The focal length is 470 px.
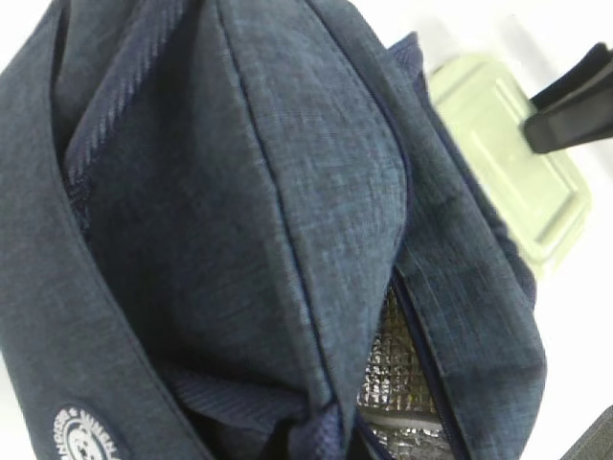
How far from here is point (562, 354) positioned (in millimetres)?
379

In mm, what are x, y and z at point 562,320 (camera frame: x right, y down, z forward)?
(207, 86, 385)

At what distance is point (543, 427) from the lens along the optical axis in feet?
1.176

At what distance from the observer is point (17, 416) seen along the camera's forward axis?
0.256 metres

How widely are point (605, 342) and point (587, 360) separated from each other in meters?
0.026

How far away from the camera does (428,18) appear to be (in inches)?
15.78

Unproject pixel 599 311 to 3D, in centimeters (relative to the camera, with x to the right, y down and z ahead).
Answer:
(24.6, 8.2, 40.0)

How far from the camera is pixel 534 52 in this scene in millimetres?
437

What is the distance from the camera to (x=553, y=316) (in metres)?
0.383

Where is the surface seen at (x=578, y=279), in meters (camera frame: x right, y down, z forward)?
(0.228, 0.054, 0.399)

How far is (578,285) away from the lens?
1.304 ft

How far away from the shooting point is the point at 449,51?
1.322 ft

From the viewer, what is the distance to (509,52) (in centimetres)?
42.5
